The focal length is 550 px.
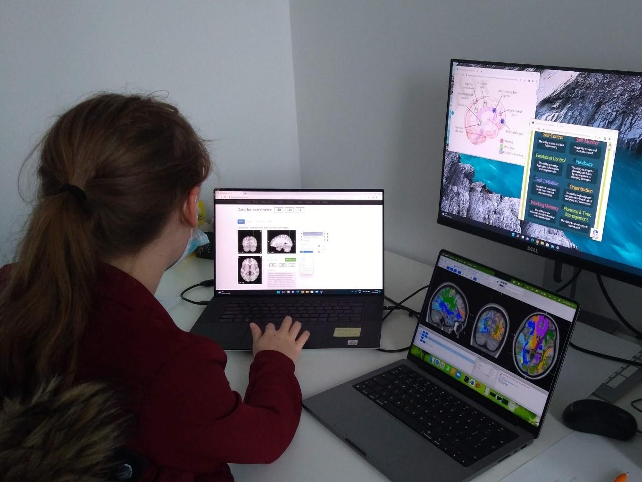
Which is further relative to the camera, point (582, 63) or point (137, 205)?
point (582, 63)

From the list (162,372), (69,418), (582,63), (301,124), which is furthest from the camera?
(301,124)

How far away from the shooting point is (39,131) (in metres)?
1.44

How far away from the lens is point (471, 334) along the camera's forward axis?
0.97 meters

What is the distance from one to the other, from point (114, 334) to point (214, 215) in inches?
23.2

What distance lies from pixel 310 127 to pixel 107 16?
715mm

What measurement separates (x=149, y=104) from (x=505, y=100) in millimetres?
650

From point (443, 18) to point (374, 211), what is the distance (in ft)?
1.63

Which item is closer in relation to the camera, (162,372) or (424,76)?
(162,372)

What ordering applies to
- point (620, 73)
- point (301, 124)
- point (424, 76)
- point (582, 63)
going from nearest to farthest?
point (620, 73) → point (582, 63) → point (424, 76) → point (301, 124)

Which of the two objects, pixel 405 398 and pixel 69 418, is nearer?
pixel 69 418

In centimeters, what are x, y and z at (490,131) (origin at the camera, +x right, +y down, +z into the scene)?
(34, -22, 109)

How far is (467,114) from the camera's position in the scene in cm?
114

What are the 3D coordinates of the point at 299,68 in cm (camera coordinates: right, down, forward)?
(-7, -58, 187)

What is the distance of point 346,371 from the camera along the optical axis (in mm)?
1067

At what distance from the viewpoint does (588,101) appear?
918 millimetres

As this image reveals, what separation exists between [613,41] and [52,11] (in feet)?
4.18

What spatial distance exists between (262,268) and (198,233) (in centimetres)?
23

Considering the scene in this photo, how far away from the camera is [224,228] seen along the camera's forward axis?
1302 mm

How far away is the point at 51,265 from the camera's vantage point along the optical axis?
0.74 meters

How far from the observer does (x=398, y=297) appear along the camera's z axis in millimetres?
1356

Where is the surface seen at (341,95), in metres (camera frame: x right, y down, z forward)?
(0.06, -0.45, 1.71)

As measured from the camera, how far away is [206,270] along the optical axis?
155 centimetres
